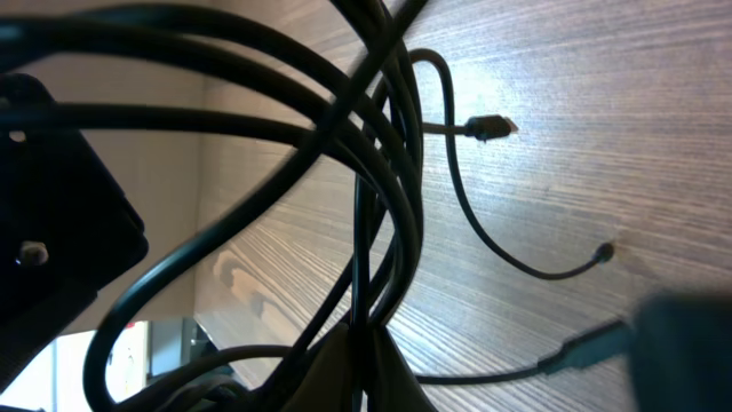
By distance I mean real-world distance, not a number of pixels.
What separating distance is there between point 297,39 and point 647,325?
480 mm

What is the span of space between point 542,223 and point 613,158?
6.0 cm

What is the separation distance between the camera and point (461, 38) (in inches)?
12.08

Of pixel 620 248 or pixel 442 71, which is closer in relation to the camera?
pixel 620 248

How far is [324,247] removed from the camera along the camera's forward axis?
1.507 feet

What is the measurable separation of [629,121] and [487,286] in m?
0.15

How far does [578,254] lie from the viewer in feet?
0.80

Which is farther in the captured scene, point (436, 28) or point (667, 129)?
point (436, 28)

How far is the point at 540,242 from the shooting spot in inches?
10.31

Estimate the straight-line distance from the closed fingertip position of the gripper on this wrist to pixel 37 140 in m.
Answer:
0.11

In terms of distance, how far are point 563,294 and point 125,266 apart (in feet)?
0.83

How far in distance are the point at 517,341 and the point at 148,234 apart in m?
0.75

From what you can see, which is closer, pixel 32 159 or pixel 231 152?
pixel 32 159

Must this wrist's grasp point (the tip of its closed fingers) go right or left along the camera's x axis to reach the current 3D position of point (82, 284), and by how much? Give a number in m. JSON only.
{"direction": "left", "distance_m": 0.087}

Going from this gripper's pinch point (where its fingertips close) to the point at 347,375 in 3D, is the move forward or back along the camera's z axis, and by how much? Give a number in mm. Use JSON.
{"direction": "back", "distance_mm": 27}

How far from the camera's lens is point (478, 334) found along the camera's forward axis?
0.982ft

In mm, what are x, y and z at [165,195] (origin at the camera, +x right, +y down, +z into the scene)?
(-412, -21, 771)

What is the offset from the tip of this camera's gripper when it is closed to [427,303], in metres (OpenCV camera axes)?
(0.060, 0.056, 0.245)

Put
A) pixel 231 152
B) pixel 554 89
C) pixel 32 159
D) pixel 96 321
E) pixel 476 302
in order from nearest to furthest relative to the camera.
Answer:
pixel 32 159
pixel 554 89
pixel 476 302
pixel 231 152
pixel 96 321

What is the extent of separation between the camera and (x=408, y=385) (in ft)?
0.20

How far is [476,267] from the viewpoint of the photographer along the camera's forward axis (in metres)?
0.30

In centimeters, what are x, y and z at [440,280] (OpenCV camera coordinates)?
(6.9, 6.7, 32.7)

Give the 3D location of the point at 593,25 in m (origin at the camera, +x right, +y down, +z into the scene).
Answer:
(0.147, -0.115, 0.234)

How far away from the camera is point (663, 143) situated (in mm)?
209

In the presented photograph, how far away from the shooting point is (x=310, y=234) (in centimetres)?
48.1

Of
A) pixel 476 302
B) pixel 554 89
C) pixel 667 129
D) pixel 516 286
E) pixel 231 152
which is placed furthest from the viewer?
pixel 231 152

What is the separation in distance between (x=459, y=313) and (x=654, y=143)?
0.18 m
